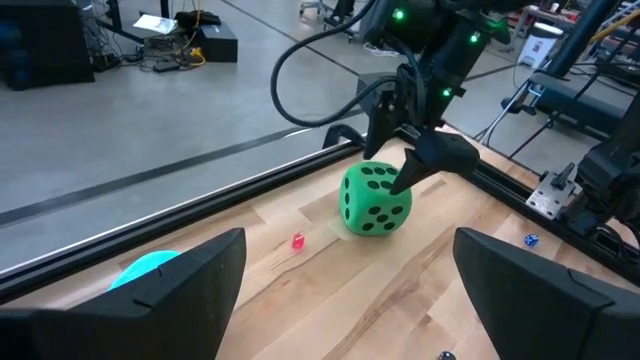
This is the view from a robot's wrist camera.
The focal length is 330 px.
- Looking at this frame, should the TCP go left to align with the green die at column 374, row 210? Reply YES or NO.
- NO
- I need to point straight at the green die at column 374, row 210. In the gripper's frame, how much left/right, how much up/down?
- right 57 mm / down 125 mm
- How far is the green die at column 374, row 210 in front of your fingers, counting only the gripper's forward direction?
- 295 mm
